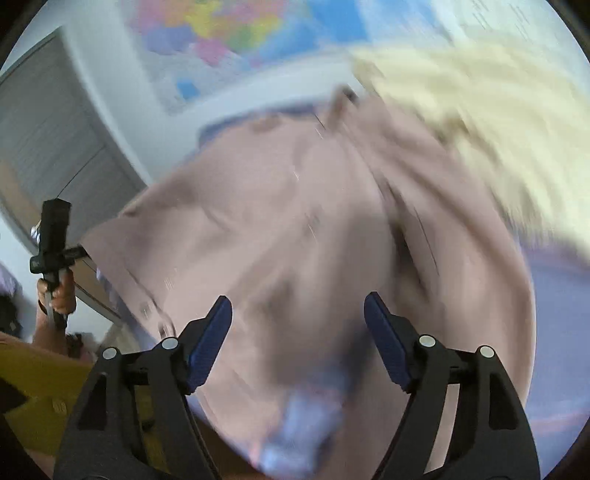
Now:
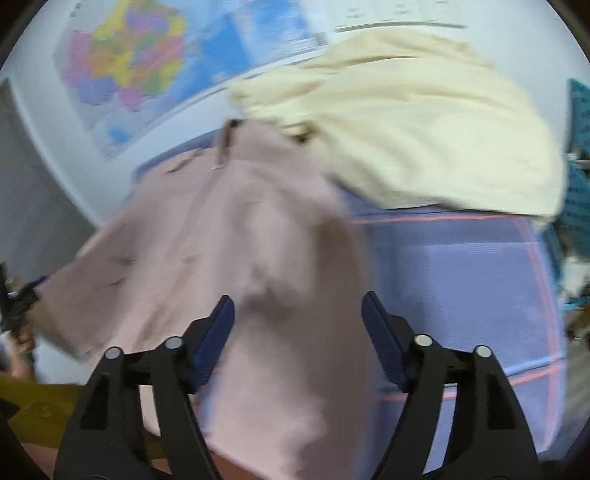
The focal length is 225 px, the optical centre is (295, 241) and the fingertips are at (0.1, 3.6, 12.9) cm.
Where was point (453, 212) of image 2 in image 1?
[573, 262]
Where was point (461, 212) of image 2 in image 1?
[577, 264]
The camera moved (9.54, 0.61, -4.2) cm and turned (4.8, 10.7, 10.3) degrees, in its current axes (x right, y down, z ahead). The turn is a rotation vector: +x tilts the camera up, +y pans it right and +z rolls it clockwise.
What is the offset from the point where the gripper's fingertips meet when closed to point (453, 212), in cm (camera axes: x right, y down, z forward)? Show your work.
In image 1: (573, 262)
Lens distortion: too large to triangulate
Estimated depth ~ 18.3 cm
Right of the camera ~ 15.8 cm
Down from the camera ~ -2.9 cm
Offset = (right, down, depth) - fingertips = (15.8, -2.9, 18.3) - (0.1, 3.6, 12.9) = (15.7, -6.5, 5.4) cm
Would the fingertips close on that exact spot? no
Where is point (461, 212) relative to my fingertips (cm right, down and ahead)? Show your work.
In image 1: (577, 264)
Lens distortion: too large to triangulate
Estimated depth ~ 17.9 cm
Right of the camera ~ 16.6 cm
Down from the camera ~ -2.8 cm
Offset = (right, down, depth) - fingertips = (16.6, -2.8, 17.9) - (0.1, 3.6, 12.9) = (16.5, -6.4, 5.0) cm
Would the fingertips close on that exact spot? no
